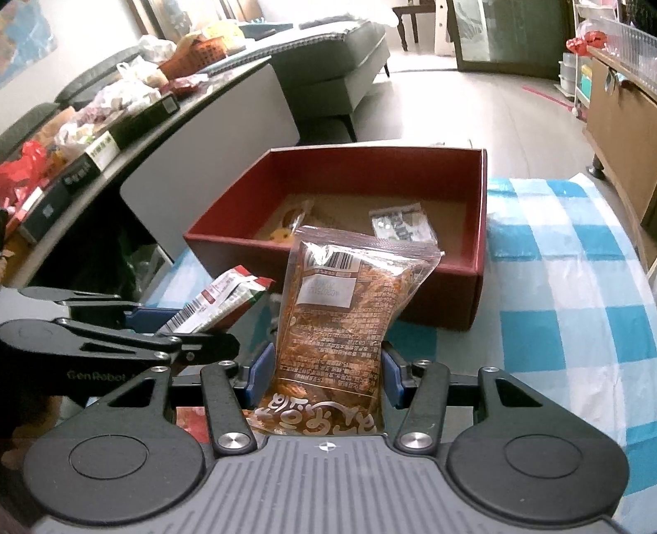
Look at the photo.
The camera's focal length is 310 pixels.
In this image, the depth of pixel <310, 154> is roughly 38.8 centimeters.
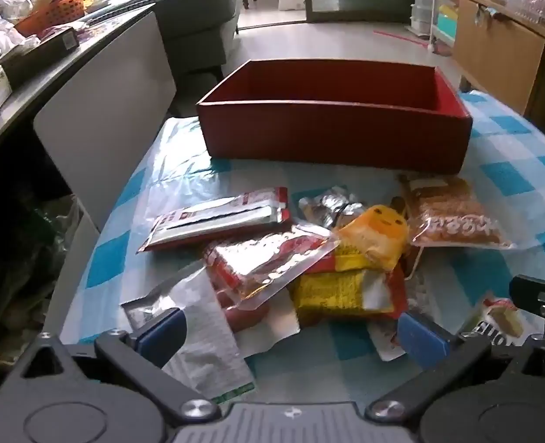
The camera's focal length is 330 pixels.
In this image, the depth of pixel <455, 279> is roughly 22.1 centimeters.
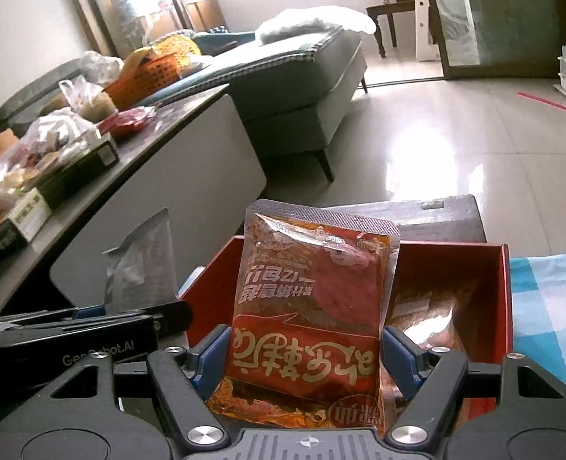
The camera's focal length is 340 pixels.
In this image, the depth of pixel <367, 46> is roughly 237.0 centimeters.
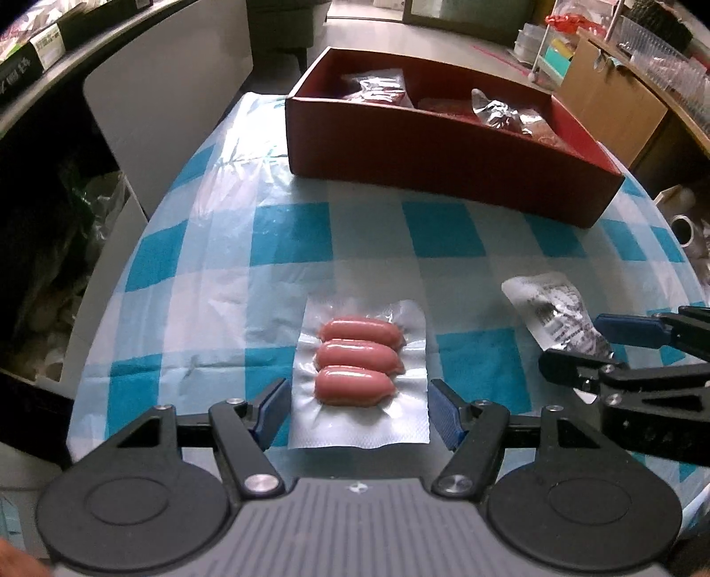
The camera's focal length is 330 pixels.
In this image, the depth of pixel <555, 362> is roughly 15.0 centimeters.
